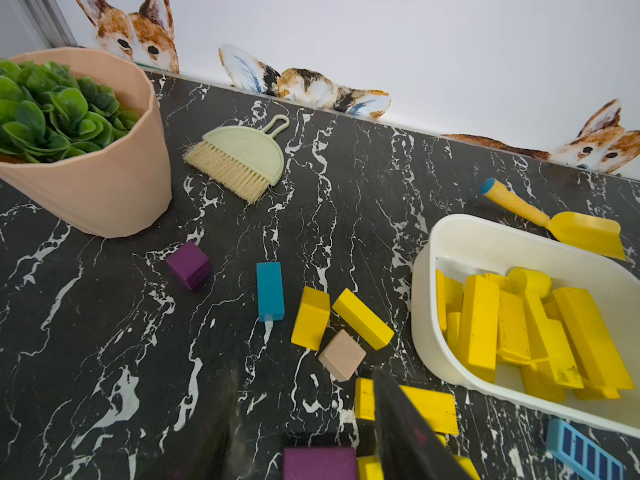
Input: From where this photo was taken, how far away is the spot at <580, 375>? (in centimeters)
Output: Roughly 28.7cm.
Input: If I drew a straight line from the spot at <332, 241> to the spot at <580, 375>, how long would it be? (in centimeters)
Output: Roughly 28.1cm.
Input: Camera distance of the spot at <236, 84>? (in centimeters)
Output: Roughly 46.1cm.
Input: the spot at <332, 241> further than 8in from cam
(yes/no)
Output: Yes.
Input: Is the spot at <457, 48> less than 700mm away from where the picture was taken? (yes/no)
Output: Yes.
